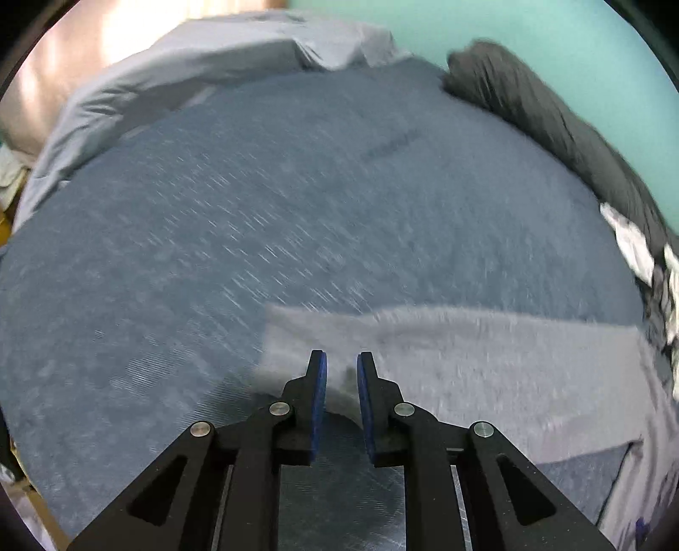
**Estimate how far point x=466, y=371 lies from point x=197, y=115 in the physical scene. Don't use digits.**
forty-seven centimetres

**Is it point x=502, y=157 or point x=197, y=115 that's closer to the camera?**
point x=197, y=115

**If I'm looking through this camera, how far away is point x=498, y=150? Don't use digits.**
forty-one centimetres

**Depth reading at point x=202, y=317? Don't use digits.**
fifteen centimetres

**Give the depth of point x=446, y=374 relative to the camera. Don't use digits.**
sixteen centimetres

**If I'm looking through this camera, how far away is point x=466, y=371? Don't use digits.**
seventeen centimetres

**Please estimate how far point x=202, y=317 lies from point x=502, y=157. Don't use digits.**
fifty-six centimetres

**Any idea how far point x=528, y=244 is from point x=446, y=374? Don't use digits.**
twenty-three centimetres

